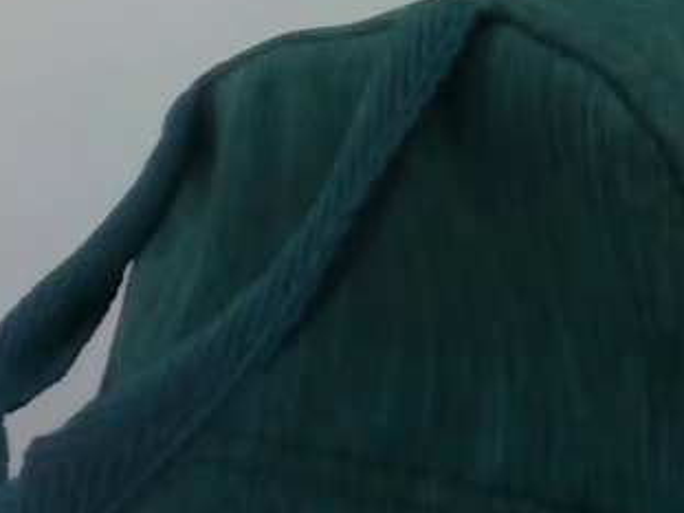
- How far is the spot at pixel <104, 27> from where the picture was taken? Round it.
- 0.43 meters
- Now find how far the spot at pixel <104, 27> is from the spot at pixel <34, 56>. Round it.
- 0.03 meters
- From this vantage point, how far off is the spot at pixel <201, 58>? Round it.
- 0.45 meters
